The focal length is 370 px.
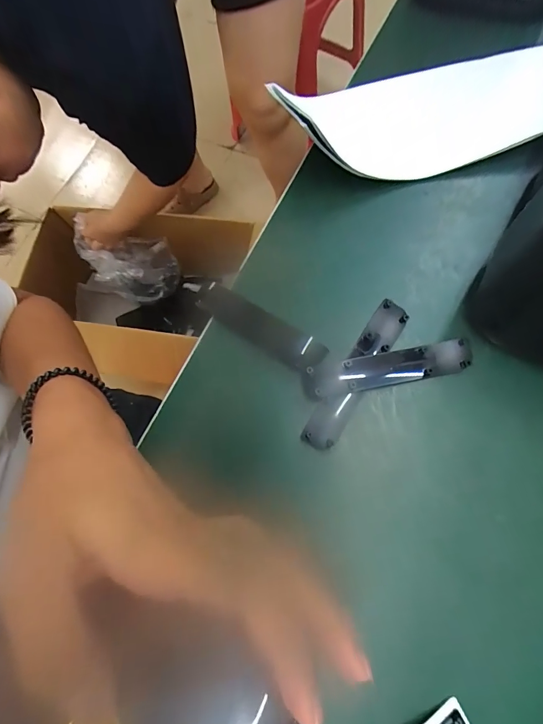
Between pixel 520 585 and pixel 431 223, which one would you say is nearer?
pixel 520 585

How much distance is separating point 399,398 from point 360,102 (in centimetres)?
24.8

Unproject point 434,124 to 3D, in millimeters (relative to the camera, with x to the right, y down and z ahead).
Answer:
(152, -221, 344)

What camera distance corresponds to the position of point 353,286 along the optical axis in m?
0.349

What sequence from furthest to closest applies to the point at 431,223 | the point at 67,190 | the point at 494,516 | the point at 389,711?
the point at 67,190, the point at 431,223, the point at 494,516, the point at 389,711

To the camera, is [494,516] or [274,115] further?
[274,115]

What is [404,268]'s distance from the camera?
0.335 m

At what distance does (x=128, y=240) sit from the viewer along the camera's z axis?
95.7cm

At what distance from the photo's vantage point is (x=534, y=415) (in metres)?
0.223

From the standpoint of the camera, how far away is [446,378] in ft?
0.760

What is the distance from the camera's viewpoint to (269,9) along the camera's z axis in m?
0.574

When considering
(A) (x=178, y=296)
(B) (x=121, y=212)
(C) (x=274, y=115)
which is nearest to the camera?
(C) (x=274, y=115)

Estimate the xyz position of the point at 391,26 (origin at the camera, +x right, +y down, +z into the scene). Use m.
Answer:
(0.101, -0.282, 0.311)

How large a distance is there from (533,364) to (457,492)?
0.089 m

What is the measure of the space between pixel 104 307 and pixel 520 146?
1.078 m

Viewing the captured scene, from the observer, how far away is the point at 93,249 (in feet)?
3.007

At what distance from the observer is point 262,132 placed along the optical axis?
0.793 meters

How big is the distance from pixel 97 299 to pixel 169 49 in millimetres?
714

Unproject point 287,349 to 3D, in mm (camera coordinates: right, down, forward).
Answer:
(11, -8, 248)

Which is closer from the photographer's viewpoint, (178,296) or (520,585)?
(520,585)

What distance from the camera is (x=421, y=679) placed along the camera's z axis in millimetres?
190

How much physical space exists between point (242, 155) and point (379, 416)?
4.306ft

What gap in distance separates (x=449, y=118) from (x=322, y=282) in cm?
18.8
